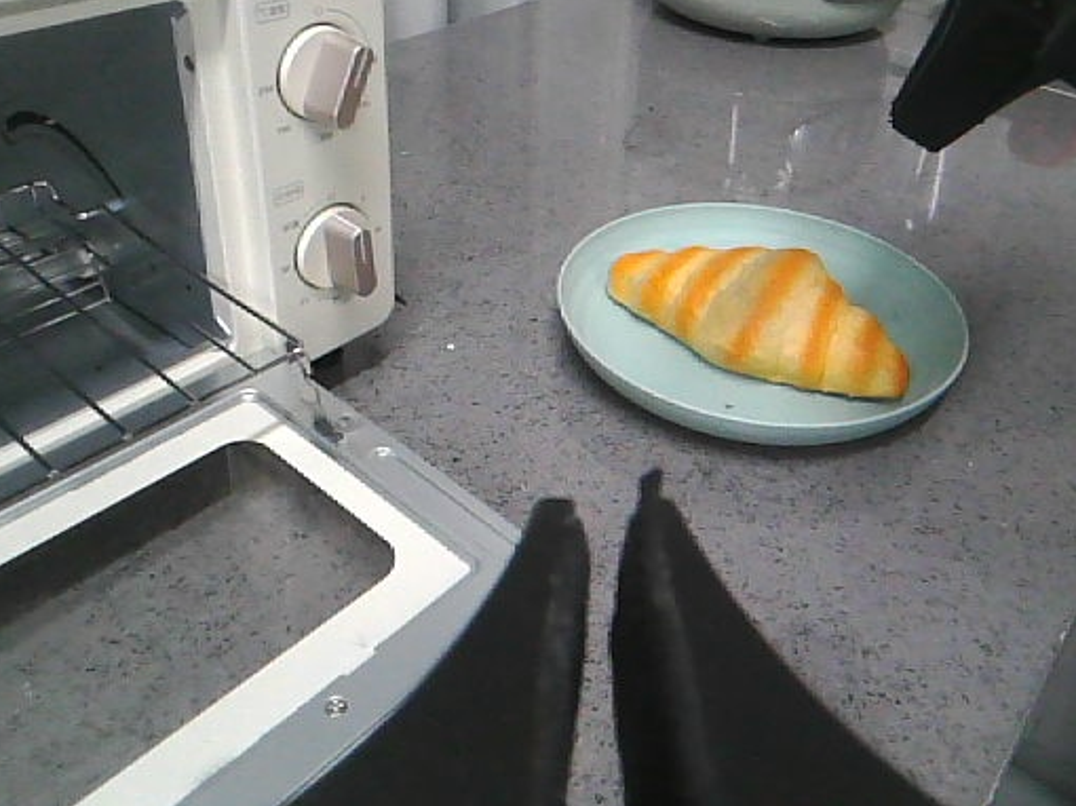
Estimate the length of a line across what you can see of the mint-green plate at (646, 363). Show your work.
True span ≈ 19.3 cm
Opposite edges: (558, 291), (964, 359)
Span in the image = √((964 − 558)² + (359 − 291)²) = 412 px
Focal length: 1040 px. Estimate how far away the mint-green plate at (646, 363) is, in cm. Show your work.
Distance from the camera = focal length × true span / span in the image = 1040 × 19.3 / 412 = 48.7 cm
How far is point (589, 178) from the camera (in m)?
0.67
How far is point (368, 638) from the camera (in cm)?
32.4
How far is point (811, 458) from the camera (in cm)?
44.6
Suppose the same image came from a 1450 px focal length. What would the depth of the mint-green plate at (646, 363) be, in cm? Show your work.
Distance from the camera = focal length × true span / span in the image = 1450 × 19.3 / 412 = 67.9 cm
